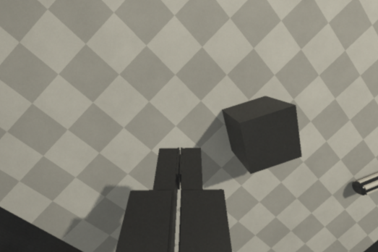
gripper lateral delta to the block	7.4cm to the right
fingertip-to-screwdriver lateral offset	26.6cm to the right
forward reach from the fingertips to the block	4.1cm
